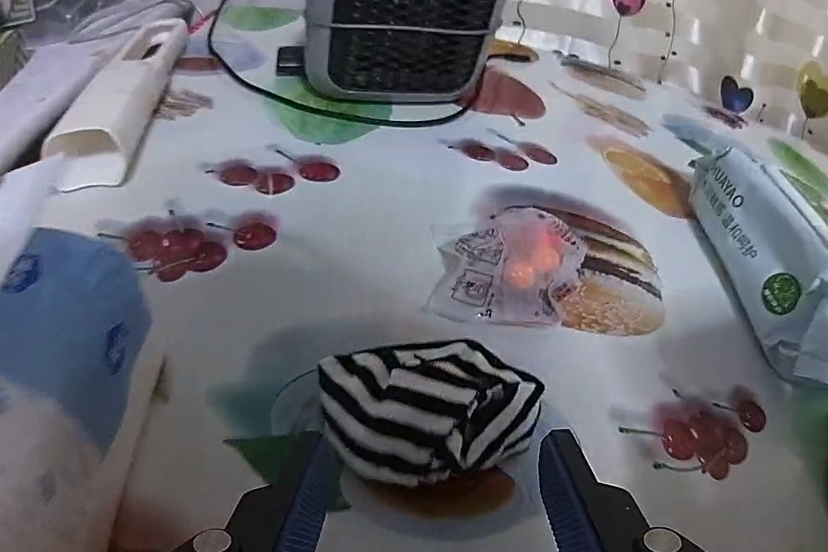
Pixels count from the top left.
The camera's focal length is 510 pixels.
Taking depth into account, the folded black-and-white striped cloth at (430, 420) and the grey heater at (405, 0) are 23.1 cm apart.
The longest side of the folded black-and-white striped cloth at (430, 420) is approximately 7.2 cm.
